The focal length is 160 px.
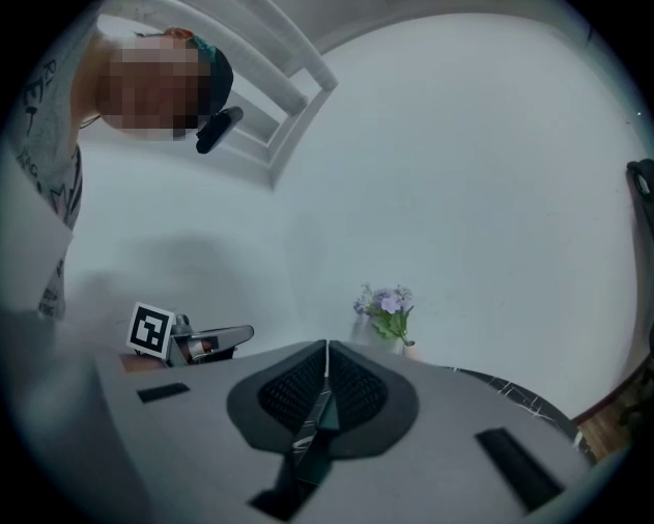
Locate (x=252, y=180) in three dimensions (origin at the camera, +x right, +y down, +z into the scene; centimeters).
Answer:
(-35.9, -39.3, 66.2)

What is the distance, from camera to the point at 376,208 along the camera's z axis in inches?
19.68

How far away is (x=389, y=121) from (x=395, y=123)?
28 millimetres

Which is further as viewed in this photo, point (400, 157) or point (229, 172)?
point (229, 172)

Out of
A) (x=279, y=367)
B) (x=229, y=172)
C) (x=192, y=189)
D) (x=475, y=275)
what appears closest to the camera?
(x=279, y=367)

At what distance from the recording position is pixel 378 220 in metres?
0.499

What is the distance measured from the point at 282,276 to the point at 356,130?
0.696 meters

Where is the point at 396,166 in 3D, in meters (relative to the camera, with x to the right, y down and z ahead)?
(0.235, -0.325, 0.458)

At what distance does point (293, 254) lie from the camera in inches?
26.99

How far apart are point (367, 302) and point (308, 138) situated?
77.1cm

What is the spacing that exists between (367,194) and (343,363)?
53.9cm

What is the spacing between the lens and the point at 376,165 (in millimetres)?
492

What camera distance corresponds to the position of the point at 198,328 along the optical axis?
35.4cm

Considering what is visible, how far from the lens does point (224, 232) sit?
0.502 meters

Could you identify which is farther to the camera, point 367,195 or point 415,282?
point 367,195

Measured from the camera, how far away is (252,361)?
70 mm

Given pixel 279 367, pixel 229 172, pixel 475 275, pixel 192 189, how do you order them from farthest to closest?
1. pixel 229 172
2. pixel 192 189
3. pixel 475 275
4. pixel 279 367

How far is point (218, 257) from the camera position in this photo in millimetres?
463

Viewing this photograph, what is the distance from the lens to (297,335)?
0.653 metres

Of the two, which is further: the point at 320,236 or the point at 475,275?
the point at 320,236

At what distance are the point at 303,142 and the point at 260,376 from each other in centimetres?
87.7

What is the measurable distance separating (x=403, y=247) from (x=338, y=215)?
0.859ft

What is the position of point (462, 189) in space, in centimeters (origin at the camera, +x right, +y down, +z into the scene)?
(41.0, -22.0, 35.8)
